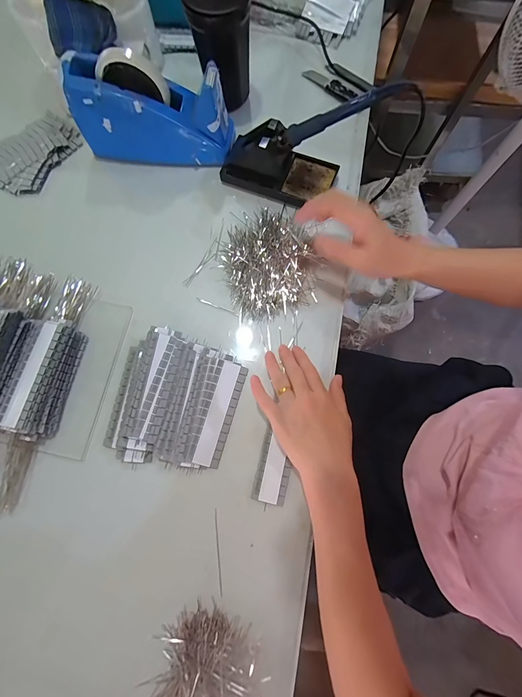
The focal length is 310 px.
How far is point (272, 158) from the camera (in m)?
0.389
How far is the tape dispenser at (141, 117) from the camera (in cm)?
42.3
